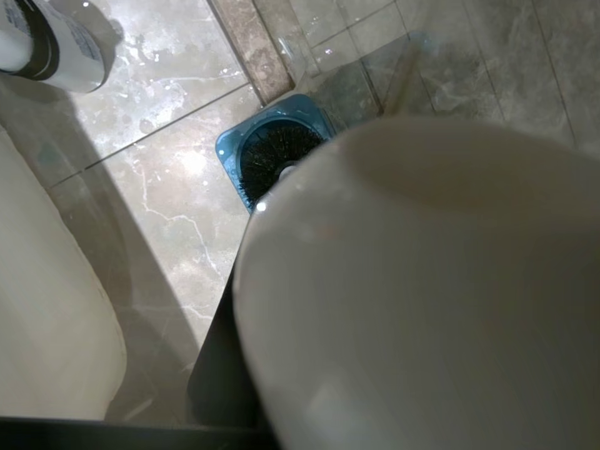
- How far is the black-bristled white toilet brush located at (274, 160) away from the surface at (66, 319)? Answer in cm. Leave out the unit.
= 30.2
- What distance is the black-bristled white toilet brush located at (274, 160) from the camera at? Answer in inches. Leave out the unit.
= 15.1
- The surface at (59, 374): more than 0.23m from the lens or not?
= yes
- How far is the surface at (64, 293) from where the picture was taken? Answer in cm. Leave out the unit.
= 45.9
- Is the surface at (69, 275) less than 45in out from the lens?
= yes
